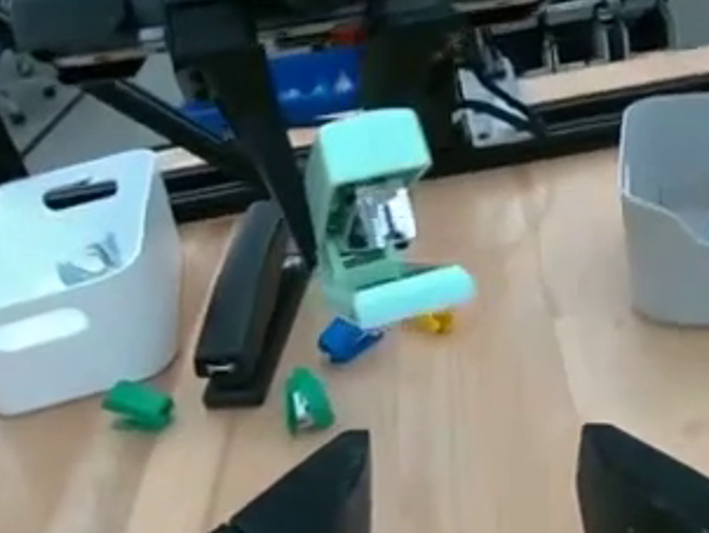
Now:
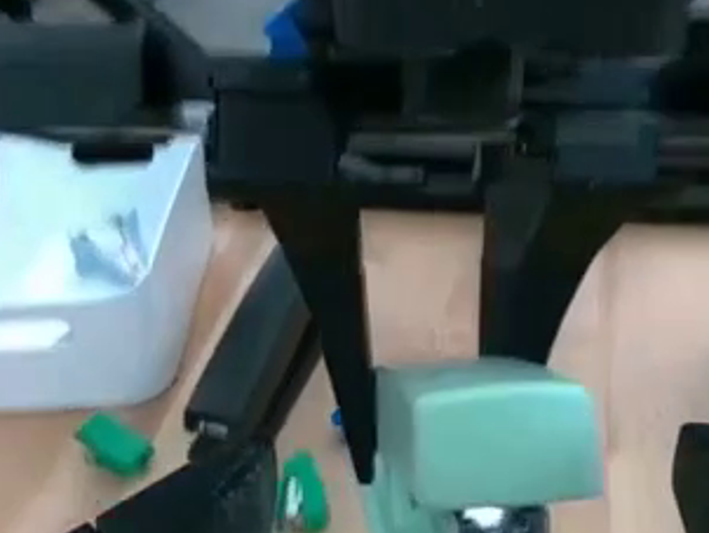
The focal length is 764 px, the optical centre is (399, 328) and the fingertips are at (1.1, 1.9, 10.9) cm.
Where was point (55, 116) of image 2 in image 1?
[74, 33]
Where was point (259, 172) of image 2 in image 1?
[204, 46]
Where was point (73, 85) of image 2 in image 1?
[84, 10]
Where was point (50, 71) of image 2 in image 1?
[68, 3]
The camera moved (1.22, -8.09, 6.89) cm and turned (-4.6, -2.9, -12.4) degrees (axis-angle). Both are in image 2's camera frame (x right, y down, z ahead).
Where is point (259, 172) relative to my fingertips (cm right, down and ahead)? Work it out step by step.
Same point in image 1: (204, 46)
Lens distortion: small
Without the rotation = (204, 46) rotated by (4.6, 2.9, 12.4) degrees = (311, -55)
Shift in y = -55 - 172 = -227 px
Pixels from centre = -55 - 328 = -383 px
Depth = (focal length * move down - pixels from centre * move ahead) / shift = (764 * (-8.09) - (-383) * 6.89) / (-227) = (-6180.76 - (-2638.87)) / (-227) = -3541.89 / (-227) = 15.6 cm
Right of the camera = (x - centre x) * depth / focal length = (259 - 399) * 15.6 / 764 = -2.9 cm
Down from the camera = (y - centre y) * depth / focal length = (172 - 328) * 15.6 / 764 = -3.2 cm
From the fingertips = (right, down, depth) - fingertips = (-2.9, -3.2, 15.6) - (1.1, 1.9, 10.9) = (-4.0, -5.1, 4.7) cm
Between the fingers? no
